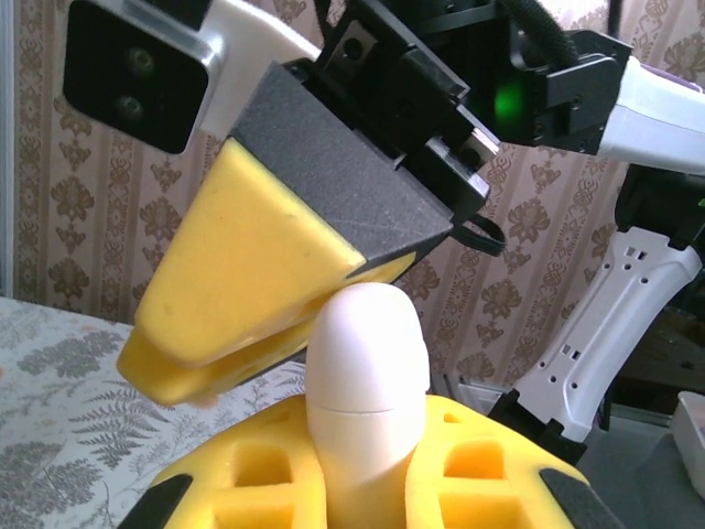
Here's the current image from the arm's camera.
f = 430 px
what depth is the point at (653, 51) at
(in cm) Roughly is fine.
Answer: 59 cm
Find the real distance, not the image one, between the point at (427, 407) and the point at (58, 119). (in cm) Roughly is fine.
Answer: 76 cm
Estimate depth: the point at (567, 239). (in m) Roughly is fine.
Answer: 0.68 m
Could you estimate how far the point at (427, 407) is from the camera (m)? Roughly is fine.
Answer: 0.08 m
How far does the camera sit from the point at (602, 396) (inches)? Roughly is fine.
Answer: 15 in
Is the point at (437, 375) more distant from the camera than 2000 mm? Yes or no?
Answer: No
